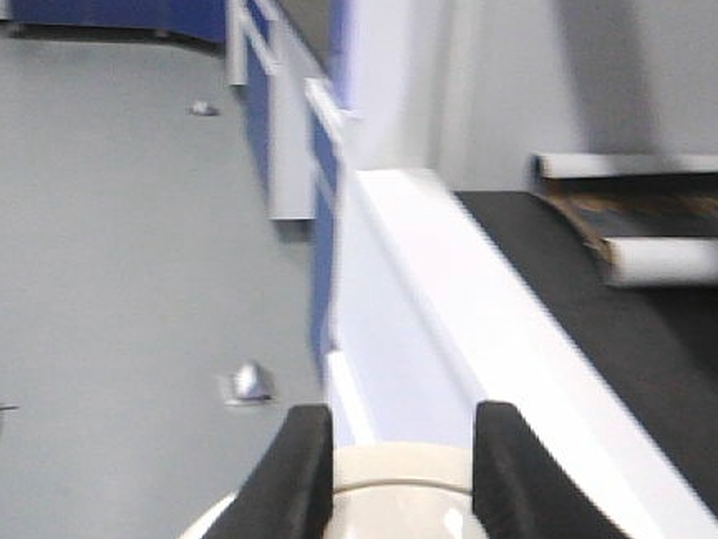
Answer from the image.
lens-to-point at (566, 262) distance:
24.2 inches.
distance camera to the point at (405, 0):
25.1 inches.
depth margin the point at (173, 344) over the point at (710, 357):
59.4 inches.
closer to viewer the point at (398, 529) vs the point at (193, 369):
The point at (398, 529).
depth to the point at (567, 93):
27.7 inches.
